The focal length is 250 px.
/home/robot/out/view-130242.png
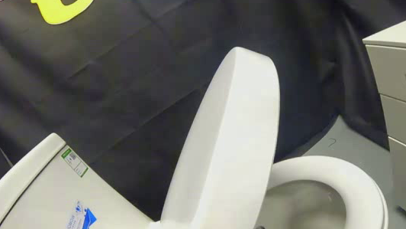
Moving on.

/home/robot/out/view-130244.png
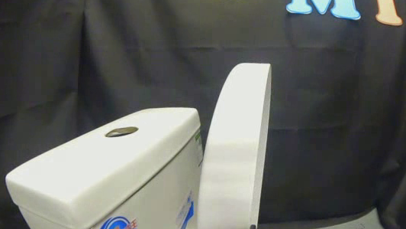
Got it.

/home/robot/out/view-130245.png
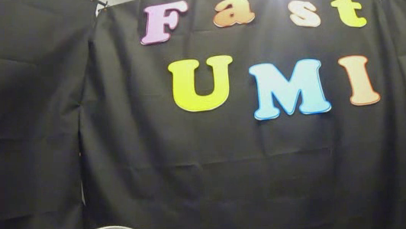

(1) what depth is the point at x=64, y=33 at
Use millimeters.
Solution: In camera coordinates, the point at x=64, y=33 has a depth of 1230 millimetres.
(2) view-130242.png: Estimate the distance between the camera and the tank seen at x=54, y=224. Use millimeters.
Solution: The distance from the camera to the tank seen at x=54, y=224 is 281 millimetres.
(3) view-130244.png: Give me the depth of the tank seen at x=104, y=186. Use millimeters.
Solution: From where the picture was taken, the tank seen at x=104, y=186 is about 182 millimetres away.
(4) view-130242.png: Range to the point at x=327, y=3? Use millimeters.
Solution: From the lens, the point at x=327, y=3 is about 920 millimetres away.
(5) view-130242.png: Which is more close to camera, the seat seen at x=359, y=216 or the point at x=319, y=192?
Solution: Checking the seat seen at x=359, y=216 against the point at x=319, y=192, the one with less depth is the seat seen at x=359, y=216.
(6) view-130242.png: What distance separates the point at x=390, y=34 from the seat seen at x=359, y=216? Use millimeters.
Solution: The distance of the point at x=390, y=34 from the seat seen at x=359, y=216 is about 345 millimetres.
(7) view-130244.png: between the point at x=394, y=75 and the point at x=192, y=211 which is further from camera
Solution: Between the point at x=394, y=75 and the point at x=192, y=211, the one lying at greater depth is the point at x=394, y=75.
